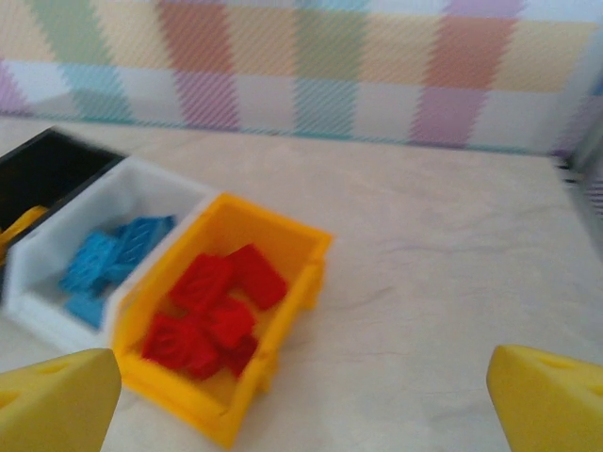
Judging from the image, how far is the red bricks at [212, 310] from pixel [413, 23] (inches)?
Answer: 15.9 inches
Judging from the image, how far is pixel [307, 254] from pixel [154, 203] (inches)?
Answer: 7.3 inches
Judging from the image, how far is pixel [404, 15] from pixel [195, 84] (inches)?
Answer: 11.7 inches
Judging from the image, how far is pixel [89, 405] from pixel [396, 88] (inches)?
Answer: 20.4 inches
